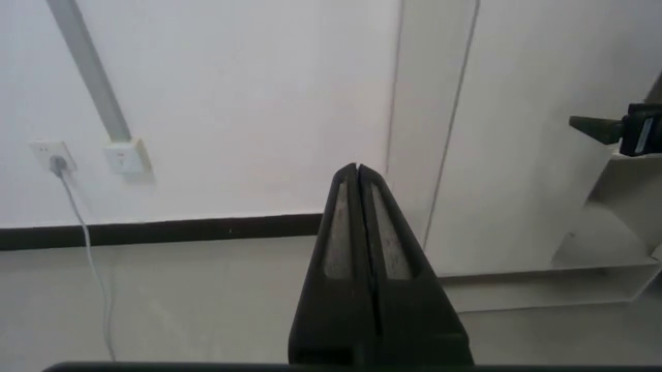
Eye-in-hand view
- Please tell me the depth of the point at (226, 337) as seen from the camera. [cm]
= 66.0
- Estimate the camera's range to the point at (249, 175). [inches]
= 28.7
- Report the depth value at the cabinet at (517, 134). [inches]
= 17.1
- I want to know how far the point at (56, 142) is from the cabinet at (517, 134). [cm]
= 81.1
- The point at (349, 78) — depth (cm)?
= 62.9
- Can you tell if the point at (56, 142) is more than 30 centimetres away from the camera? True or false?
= True
